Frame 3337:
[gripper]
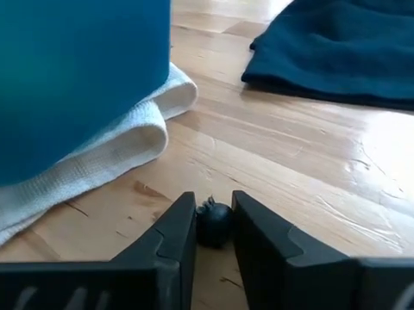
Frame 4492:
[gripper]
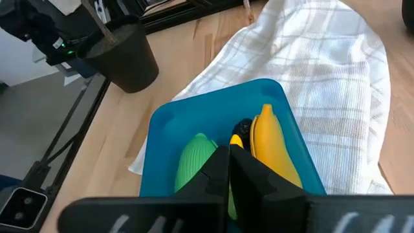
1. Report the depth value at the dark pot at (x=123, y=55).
approximately 33.1 cm
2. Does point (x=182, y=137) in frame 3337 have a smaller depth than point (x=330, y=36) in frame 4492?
yes
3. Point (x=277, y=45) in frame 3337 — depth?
approximately 21.9 cm
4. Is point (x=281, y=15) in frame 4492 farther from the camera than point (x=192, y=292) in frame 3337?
yes
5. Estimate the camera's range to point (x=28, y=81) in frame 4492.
approximately 291.9 cm
